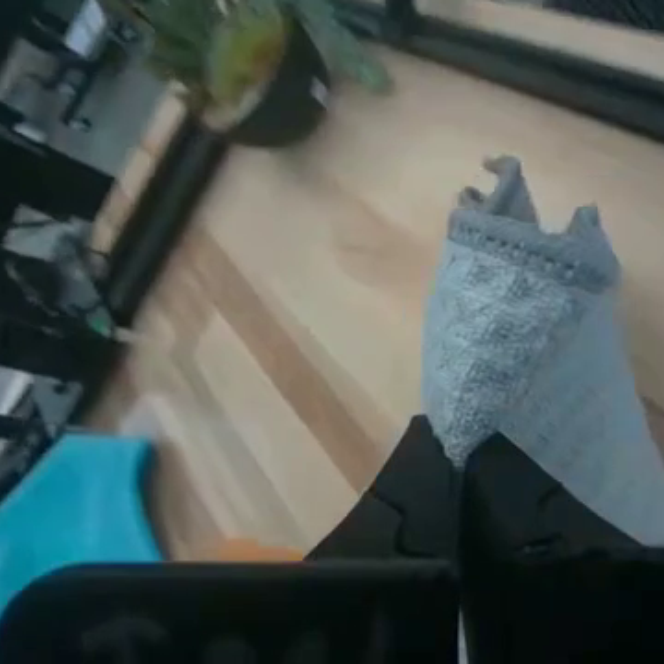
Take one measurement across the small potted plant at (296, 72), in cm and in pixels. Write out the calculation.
Actual span ≈ 16.1 cm
Endpoints: (159, 72), (386, 72)
Span in pixels = 386 − 159 = 227 px
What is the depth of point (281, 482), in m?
0.364
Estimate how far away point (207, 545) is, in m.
0.394
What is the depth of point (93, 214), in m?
0.912
